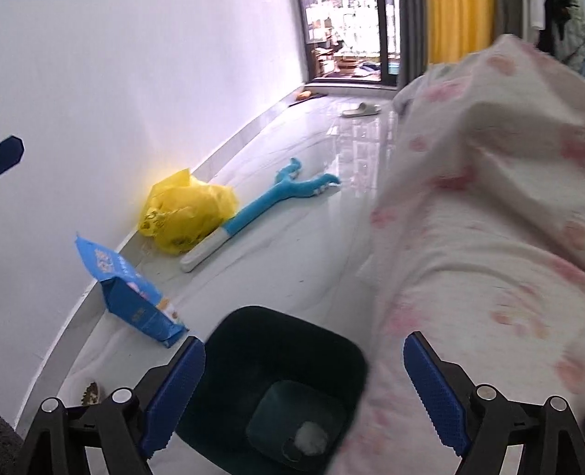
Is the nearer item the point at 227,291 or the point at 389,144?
the point at 227,291

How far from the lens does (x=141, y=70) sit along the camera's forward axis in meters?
0.759

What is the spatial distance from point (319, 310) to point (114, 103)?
0.895m

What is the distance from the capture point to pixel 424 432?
0.410 feet

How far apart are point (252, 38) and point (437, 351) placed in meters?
1.675

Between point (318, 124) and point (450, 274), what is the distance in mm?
1485

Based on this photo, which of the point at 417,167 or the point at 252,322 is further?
the point at 252,322

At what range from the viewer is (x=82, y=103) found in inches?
23.61

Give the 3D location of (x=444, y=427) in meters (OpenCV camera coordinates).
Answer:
(0.046, 0.057, 0.063)

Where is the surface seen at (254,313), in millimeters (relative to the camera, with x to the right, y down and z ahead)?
(-55, 108, 394)

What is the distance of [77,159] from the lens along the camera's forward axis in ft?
2.097

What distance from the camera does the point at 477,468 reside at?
3.7cm

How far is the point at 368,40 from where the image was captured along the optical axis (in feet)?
7.720

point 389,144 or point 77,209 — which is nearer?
point 77,209

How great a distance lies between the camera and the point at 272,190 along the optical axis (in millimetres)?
1022

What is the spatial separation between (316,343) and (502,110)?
0.366m

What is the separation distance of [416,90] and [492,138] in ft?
3.100

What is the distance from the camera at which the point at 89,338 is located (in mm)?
715

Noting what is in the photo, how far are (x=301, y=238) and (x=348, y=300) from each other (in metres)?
0.270

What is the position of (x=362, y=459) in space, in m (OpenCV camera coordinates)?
(0.049, 0.159, 0.153)

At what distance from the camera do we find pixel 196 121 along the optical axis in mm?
1090

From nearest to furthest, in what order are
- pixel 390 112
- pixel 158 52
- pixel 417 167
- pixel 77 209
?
pixel 417 167
pixel 77 209
pixel 158 52
pixel 390 112

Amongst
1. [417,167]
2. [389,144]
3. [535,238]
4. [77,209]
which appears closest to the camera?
[535,238]
